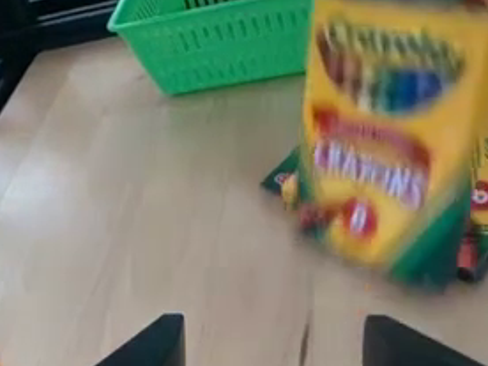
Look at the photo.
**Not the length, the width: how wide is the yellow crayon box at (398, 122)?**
~2.7 inches.

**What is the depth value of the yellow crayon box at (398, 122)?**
~7.9 inches.

